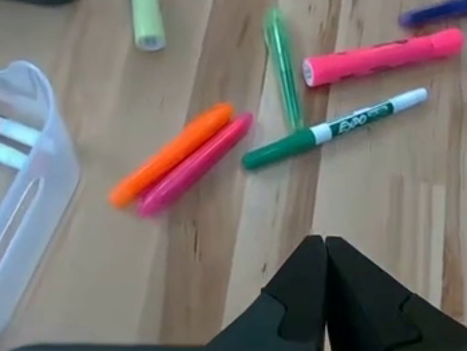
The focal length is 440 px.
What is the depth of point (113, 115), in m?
0.260
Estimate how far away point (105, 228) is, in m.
0.243
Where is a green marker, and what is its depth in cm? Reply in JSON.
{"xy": [319, 134], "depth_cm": 27.2}
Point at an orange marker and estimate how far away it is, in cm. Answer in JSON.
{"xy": [212, 121], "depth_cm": 26.2}
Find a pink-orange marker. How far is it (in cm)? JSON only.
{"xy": [331, 67], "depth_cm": 28.0}
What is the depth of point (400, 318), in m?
0.066
